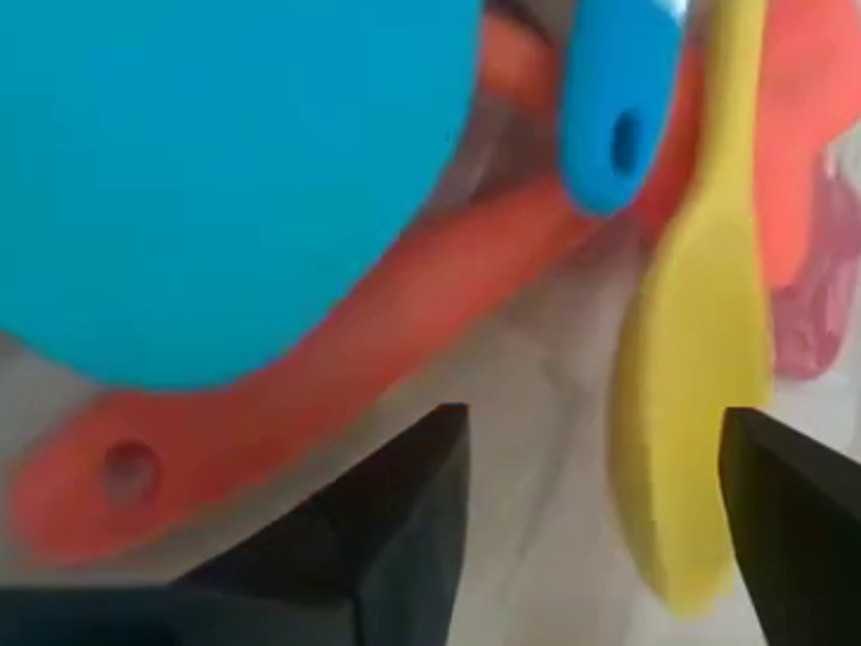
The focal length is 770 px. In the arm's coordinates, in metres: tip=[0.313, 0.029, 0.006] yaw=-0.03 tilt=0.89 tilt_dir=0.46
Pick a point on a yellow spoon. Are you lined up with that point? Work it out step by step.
Yellow spoon: at (696, 346)
Where the gripper would land if it went straight down: (604, 441)
Gap right in the picture ≈ 0.010 m
Gap up in the picture ≈ 0.013 m
Picture right, in the arm's axes = (cos(yaw), sin(yaw)) = (cos(-0.03), sin(-0.03)) = (1.000, -0.030)
Picture up, in the arm's axes = (-sin(yaw), cos(yaw)) = (0.030, 1.000)
Move = gap right × picture right + gap up × picture up = 0.010 × (1.000, -0.030) + 0.013 × (0.030, 1.000) = (0.010, 0.013) m
Goal = tip + move = (0.313, 0.029) + (0.010, 0.013) = (0.323, 0.042) m
Distance to move = √(0.010² + 0.013²) = 0.016 m
Lined up (within 0.02 m)? 0.016 < 0.02, so yes
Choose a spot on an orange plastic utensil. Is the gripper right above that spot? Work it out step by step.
Orange plastic utensil: at (206, 441)
Where the gripper would land if it went straight down: (604, 441)
Gap right in the picture ≈ -0.049 m
Gap up in the picture ≈ 0.003 m
Picture right, in the arm's axes = (cos(yaw), sin(yaw)) = (cos(-0.03), sin(-0.03)) = (1.000, -0.030)
Picture up, in the arm's axes = (-sin(yaw), cos(yaw)) = (0.030, 1.000)
Move = gap right × picture right + gap up × picture up = -0.049 × (1.000, -0.030) + 0.003 × (0.030, 1.000) = (-0.049, 0.004) m
Goal = tip + move = (0.313, 0.029) + (-0.049, 0.004) = (0.264, 0.033) m
Distance to move = √((-0.049)² + 0.004²) = 0.049 m
Lined up (within 0.02 m)? 0.049 ≥ 0.02, so no
